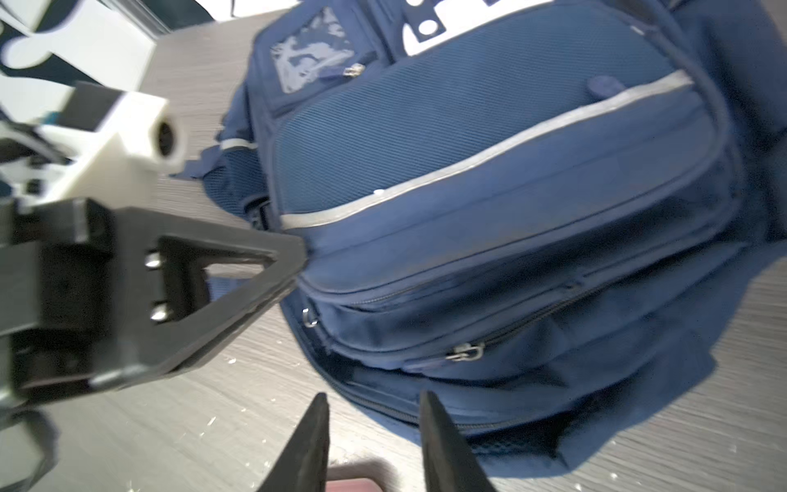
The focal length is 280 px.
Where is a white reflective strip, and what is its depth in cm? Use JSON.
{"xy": [678, 79], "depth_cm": 14.2}
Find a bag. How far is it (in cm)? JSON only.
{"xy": [526, 187], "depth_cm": 14.1}
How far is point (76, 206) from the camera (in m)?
0.10
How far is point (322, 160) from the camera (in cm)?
17.7
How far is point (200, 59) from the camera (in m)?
0.48
